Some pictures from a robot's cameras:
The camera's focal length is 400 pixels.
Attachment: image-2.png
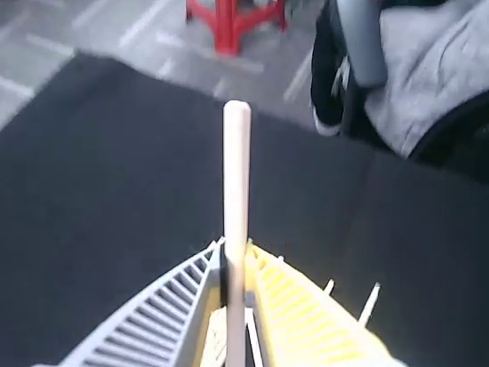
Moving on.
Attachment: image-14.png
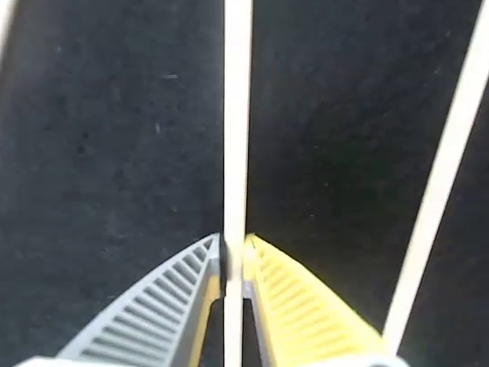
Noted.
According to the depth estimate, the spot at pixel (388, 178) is 10.4 centimeters from the camera.
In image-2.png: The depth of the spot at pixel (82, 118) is 46.8 centimeters.
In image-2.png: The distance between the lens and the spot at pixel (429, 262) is 37.7 centimeters.
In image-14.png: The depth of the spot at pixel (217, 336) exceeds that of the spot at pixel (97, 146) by 2.9 centimeters.
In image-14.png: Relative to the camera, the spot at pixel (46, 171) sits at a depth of 10.4 centimeters.
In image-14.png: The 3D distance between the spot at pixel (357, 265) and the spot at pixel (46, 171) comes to 8.9 centimeters.
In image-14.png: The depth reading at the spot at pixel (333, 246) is 11.4 centimeters.
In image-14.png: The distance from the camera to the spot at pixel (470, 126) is 9.9 centimeters.
